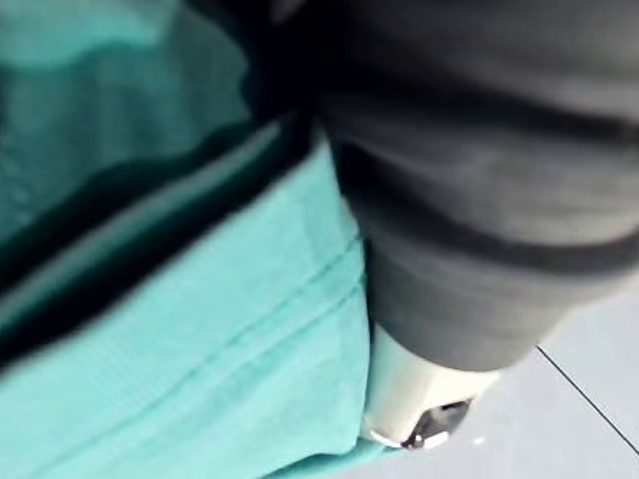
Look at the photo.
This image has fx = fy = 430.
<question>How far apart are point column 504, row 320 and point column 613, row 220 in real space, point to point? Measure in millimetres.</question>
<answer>About 20 mm, straight-line.</answer>
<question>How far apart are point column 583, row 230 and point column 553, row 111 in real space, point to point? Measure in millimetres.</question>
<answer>About 18 mm, straight-line.</answer>
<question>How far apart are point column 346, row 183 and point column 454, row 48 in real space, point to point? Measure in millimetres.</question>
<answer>About 21 mm, straight-line.</answer>
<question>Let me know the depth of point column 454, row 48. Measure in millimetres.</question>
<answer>The camera is 48 mm from point column 454, row 48.</answer>
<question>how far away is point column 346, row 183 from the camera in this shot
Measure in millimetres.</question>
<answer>Estimated at 62 mm.</answer>
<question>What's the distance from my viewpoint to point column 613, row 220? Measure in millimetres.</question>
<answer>58 mm or so.</answer>
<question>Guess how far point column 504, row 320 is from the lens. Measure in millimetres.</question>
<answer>Maybe 68 mm.</answer>
